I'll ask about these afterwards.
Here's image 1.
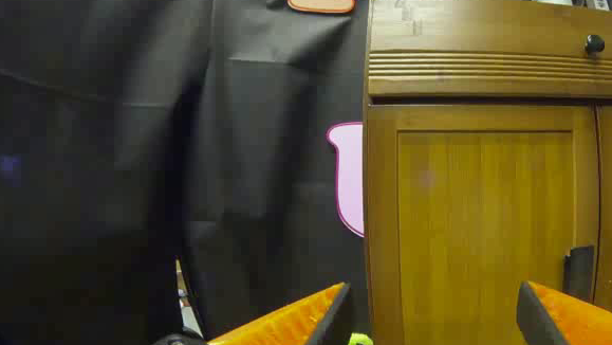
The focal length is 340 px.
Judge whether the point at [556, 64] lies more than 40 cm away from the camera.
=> nope
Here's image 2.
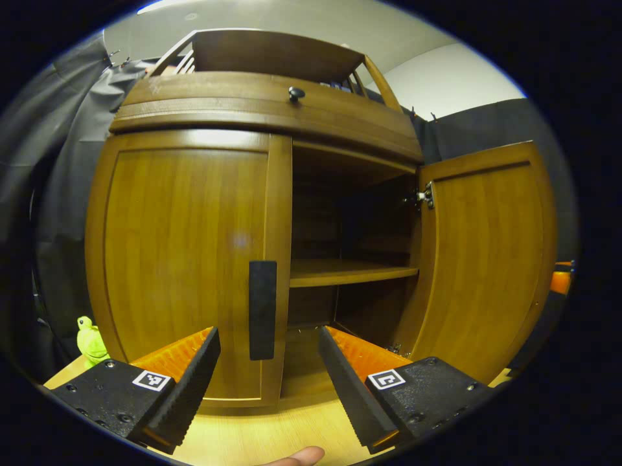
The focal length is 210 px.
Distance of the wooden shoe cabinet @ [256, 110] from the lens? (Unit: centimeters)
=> 21.6 cm
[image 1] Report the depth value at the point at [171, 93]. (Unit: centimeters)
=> 53.9 cm
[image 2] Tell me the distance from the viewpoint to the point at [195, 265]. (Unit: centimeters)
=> 20.0 cm
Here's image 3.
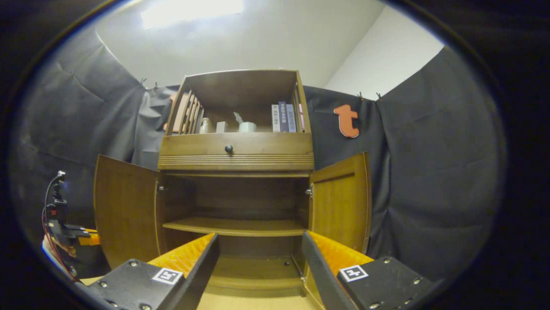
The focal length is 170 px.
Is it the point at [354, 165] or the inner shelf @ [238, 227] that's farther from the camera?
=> the inner shelf @ [238, 227]
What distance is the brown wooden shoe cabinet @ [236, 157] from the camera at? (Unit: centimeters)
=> 50.9 cm
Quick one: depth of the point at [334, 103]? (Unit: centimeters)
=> 111.6 cm
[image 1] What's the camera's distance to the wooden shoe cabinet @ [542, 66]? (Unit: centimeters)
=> 26.9 cm
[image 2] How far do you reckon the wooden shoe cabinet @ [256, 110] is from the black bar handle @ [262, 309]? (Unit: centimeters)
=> 27.1 cm
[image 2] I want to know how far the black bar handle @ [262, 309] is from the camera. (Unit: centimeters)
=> 19.7 cm
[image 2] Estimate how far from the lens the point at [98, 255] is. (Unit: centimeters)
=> 14.6 cm
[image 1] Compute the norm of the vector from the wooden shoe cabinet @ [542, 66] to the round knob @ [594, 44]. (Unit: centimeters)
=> 7.3 cm
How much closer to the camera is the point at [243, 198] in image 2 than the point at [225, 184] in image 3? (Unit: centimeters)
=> 61.4 cm
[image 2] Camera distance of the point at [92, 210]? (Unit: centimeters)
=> 14.1 cm
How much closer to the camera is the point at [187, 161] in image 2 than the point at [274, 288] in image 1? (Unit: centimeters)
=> 49.5 cm
